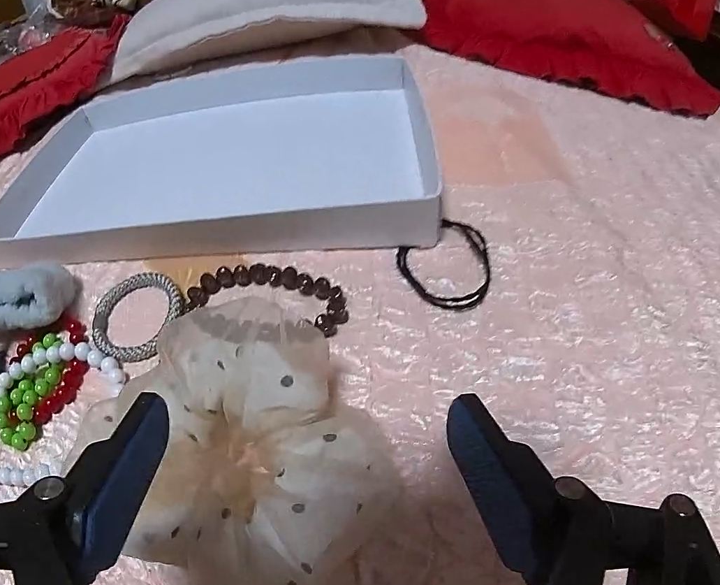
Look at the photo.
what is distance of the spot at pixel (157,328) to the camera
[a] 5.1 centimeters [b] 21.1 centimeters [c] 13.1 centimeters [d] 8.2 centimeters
[b] 21.1 centimeters
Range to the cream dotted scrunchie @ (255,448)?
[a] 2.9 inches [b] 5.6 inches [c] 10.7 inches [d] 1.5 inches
[b] 5.6 inches
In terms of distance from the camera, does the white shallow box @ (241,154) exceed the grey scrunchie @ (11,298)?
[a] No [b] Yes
[b] Yes
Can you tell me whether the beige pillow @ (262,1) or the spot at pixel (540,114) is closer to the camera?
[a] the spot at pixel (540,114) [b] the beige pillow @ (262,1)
[a] the spot at pixel (540,114)
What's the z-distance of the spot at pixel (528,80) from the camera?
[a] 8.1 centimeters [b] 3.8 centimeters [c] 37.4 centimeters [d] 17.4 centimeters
[c] 37.4 centimeters
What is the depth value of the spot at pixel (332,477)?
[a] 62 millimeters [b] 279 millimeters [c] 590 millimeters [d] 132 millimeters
[d] 132 millimeters
